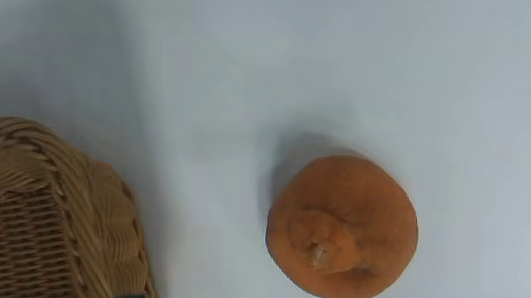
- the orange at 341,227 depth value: 25.8 cm
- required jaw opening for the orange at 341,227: 8.0 cm
